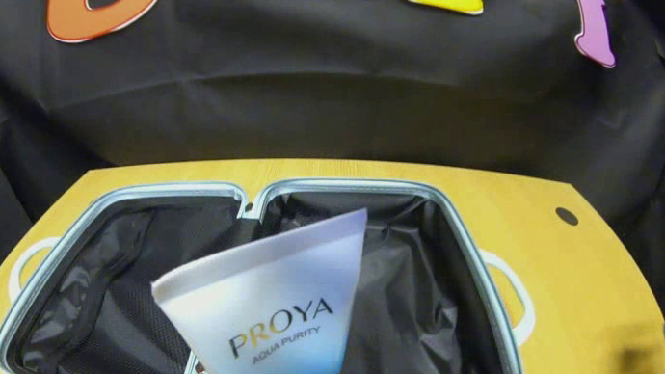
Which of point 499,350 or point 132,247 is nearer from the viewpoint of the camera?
point 499,350

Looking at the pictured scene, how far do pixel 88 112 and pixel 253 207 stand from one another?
45.5 centimetres

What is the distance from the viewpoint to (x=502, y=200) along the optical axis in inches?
19.29

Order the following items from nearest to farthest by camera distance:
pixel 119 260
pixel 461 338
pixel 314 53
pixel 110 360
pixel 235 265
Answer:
pixel 235 265, pixel 110 360, pixel 461 338, pixel 119 260, pixel 314 53

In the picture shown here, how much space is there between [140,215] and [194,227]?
87 mm

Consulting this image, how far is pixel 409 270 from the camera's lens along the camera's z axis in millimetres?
315

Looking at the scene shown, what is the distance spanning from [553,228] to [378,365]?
41.9cm

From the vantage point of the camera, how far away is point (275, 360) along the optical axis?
6.8 cm

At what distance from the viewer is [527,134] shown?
1.707 ft

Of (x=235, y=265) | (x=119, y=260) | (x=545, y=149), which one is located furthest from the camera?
(x=545, y=149)

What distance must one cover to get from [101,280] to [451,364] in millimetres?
349

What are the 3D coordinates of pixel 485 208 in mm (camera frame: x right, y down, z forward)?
(251, 28, 463)

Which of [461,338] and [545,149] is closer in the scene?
[461,338]

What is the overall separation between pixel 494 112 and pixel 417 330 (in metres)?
0.452

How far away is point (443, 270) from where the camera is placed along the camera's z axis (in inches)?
11.62

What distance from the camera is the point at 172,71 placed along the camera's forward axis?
43.7 cm

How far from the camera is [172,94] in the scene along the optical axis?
0.460 m

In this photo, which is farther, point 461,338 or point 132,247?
point 132,247

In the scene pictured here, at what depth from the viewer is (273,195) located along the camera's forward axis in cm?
34.5

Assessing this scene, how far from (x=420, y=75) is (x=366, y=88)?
0.302 ft

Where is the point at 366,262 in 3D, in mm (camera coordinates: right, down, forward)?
(38, 91, 322)

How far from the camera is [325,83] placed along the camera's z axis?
0.469 metres

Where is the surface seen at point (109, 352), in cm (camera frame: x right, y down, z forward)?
(-18.2, 14.4, 16.7)
